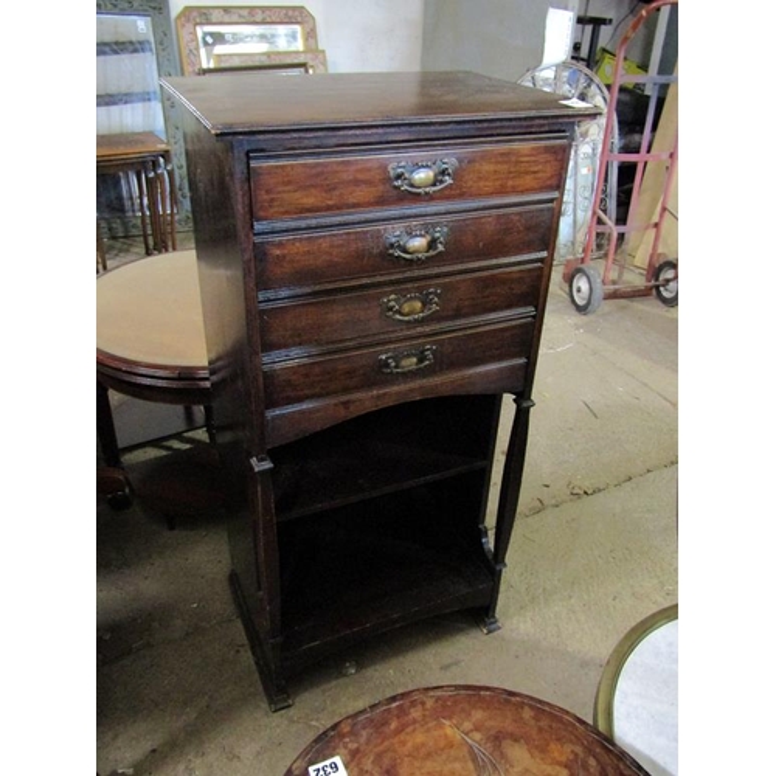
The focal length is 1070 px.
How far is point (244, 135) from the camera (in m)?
1.425
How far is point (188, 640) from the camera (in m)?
2.137
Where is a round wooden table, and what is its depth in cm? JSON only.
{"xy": [149, 346], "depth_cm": 216.8}
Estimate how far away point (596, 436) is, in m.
2.873
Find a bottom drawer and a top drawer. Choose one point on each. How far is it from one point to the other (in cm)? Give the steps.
Bottom drawer: at (391, 377), depth ≈ 172.2 cm
Top drawer: at (405, 179), depth ≈ 155.2 cm
Offset in the image plane ≈ 28.7 cm
Depth offset = 172.2 - 155.2 = 17.0 cm
Total distance = √(offset in the image plane² + depth offset²) = √(28.7² + 17.0²) = 33.4 cm
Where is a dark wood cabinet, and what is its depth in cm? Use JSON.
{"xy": [370, 339], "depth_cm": 166.3}
